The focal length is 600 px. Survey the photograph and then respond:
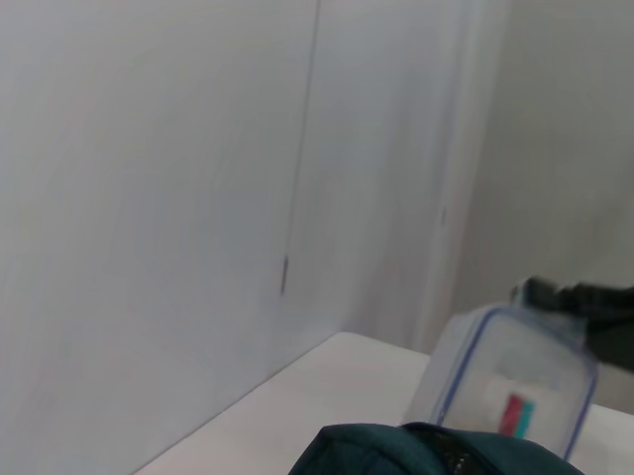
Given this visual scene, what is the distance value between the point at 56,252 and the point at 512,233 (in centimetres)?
154.1

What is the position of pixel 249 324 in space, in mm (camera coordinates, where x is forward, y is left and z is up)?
(636, 65, -88)

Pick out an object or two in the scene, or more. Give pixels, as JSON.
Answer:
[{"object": "lunch box", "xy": [505, 385]}]

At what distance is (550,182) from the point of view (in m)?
1.670

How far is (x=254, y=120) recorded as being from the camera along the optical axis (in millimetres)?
548

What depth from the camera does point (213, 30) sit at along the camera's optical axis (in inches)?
18.34

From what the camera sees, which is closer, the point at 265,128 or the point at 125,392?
the point at 125,392

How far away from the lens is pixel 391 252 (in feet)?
3.522

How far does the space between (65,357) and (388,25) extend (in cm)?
59.5

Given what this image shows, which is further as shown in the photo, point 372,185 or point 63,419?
point 372,185

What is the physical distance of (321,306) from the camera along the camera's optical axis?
818 mm

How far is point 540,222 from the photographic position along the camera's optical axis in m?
1.695

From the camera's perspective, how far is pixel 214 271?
1.796 feet

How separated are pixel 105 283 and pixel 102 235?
0.037 metres

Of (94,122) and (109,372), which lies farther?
(109,372)

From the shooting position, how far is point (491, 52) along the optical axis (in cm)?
148.8

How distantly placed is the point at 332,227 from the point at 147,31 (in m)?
0.424

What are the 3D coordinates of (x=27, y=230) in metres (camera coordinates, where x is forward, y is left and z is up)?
(0.352, 0.164, 0.006)
